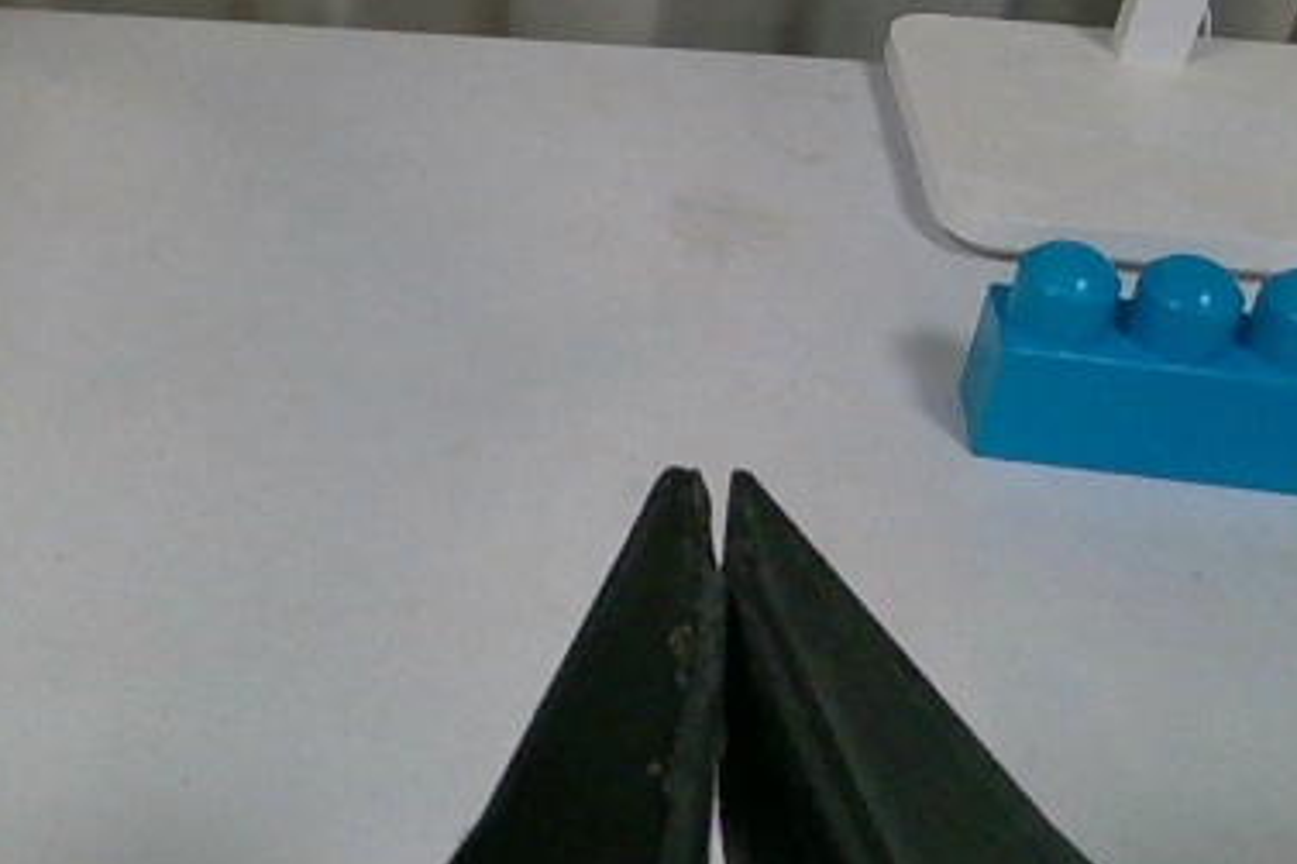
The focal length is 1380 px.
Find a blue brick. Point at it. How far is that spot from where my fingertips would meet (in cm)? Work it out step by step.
Where the fingertips would meet: at (702, 510), depth ≈ 10.2 cm
Blue brick: at (1171, 380), depth ≈ 36.7 cm
Ahead = object depth − fingertip depth = 36.7 − 10.2 = 26.5 cm
Right of the fingertips ≈ 15.3 cm
Down from the fingertips ≈ 1.4 cm
Distance = √(ahead² + right² + down²) = √(26.5² + 15.3² + 1.4²) = 30.6 cm
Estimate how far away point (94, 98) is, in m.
0.558
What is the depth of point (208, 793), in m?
0.294
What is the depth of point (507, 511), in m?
0.370
